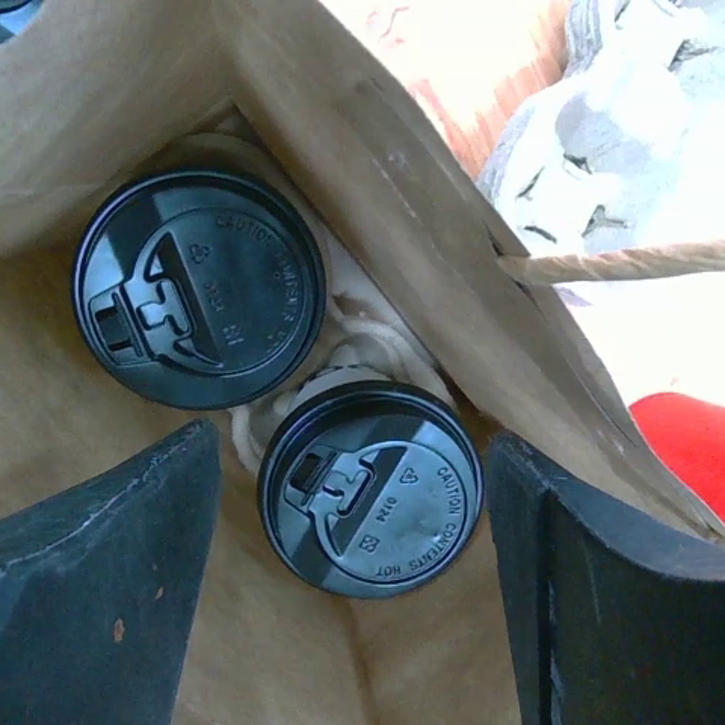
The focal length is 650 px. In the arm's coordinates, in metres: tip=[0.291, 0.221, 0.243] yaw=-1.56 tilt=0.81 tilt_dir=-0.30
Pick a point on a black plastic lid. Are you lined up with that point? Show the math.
Black plastic lid: at (198, 275)
Going straight down, the gripper lands at: (284, 377)
Gap right in the image: about -0.030 m
Gap up in the image: about 0.038 m
Image right, in the arm's axes = (cos(yaw), sin(yaw)) = (cos(-1.56), sin(-1.56)) = (0.011, -1.000)
Image up, in the arm's axes = (-sin(yaw), cos(yaw)) = (1.000, 0.011)
Move = gap right * image right + gap up * image up = -0.030 * (0.011, -1.000) + 0.038 * (1.000, 0.011) = (0.038, 0.030) m
Goal = tip + move = (0.291, 0.221) + (0.038, 0.030) = (0.329, 0.251) m
Length of the move = sqrt(0.038^2 + 0.030^2) = 0.048 m
Lined up (within 0.02 m)? 0.048 >= 0.02, so no
